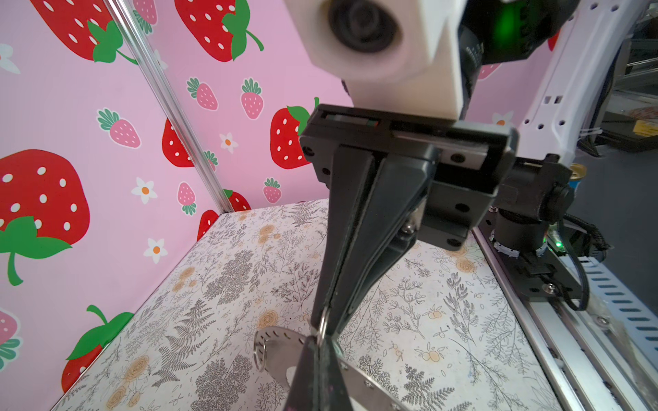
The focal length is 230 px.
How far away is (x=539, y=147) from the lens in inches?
11.37

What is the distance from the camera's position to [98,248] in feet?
1.62

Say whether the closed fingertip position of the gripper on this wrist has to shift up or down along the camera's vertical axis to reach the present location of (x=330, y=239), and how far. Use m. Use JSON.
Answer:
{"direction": "up", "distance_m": 0.040}

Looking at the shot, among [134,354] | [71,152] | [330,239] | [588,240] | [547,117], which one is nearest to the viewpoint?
[330,239]

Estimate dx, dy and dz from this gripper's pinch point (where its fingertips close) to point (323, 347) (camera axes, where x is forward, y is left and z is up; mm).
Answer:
(-10, -2, 6)

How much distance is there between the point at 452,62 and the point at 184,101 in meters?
0.80

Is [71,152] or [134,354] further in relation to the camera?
[71,152]

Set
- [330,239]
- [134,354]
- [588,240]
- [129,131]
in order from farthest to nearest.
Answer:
[129,131], [134,354], [588,240], [330,239]

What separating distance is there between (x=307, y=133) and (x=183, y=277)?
589mm

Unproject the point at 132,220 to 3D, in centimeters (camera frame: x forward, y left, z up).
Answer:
(56.5, 45.9, -1.0)

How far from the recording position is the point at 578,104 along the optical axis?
0.883 ft

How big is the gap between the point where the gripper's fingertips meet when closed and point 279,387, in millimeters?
283

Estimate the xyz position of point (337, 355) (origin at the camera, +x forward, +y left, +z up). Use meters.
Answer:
(0.089, -0.007, -0.051)

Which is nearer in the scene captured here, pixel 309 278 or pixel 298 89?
pixel 309 278

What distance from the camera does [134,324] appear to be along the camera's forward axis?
48.8 cm

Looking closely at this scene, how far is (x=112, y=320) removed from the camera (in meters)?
0.50

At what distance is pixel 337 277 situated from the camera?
10.4 centimetres

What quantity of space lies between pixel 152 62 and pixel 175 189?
32.3 cm

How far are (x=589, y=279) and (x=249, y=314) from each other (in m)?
0.52

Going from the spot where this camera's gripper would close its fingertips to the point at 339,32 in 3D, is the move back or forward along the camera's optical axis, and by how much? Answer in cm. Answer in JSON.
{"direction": "back", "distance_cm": 3.4}

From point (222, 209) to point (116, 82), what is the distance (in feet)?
1.41

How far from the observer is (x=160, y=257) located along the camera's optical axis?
2.028 feet

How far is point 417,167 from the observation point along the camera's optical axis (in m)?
0.10

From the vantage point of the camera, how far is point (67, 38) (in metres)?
0.48

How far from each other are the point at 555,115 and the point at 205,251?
28.90 inches

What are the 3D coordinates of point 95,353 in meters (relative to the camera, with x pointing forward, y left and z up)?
(0.468, 0.458, -0.264)

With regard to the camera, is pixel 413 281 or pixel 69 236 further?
pixel 69 236
